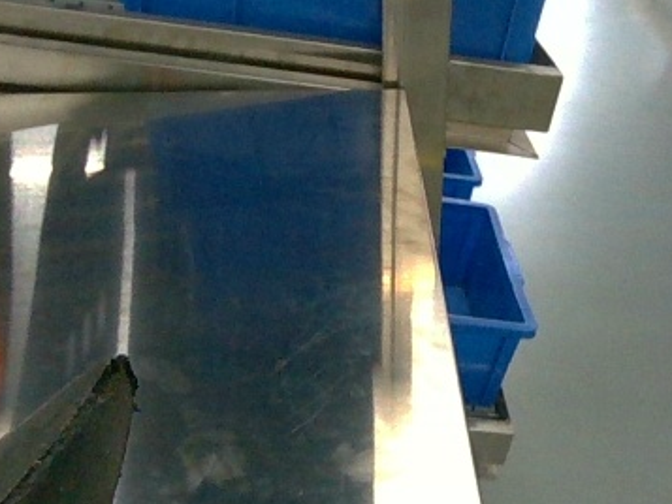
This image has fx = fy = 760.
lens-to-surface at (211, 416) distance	37.9 centimeters.
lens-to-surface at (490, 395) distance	114.2 centimeters.
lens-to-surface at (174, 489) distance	34.2 centimeters.
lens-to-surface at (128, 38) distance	76.5 centimeters.
